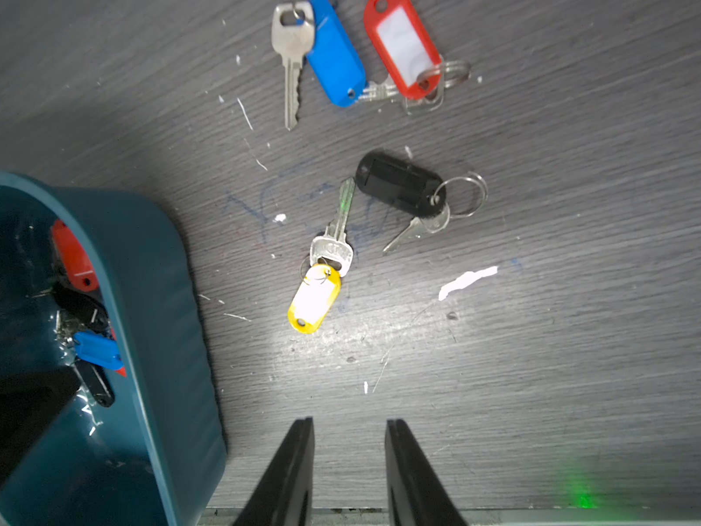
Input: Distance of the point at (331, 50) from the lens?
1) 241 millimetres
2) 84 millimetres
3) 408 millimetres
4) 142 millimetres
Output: 4) 142 millimetres
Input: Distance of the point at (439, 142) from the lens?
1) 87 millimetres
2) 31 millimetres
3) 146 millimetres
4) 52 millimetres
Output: 3) 146 millimetres
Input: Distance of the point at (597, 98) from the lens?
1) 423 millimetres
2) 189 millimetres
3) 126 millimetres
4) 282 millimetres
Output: 3) 126 millimetres
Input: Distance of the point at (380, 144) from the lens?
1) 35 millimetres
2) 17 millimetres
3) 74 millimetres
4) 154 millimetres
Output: 4) 154 millimetres
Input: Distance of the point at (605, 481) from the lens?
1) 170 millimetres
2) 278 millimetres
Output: 1) 170 millimetres
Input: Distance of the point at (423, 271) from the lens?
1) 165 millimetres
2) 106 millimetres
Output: 1) 165 millimetres
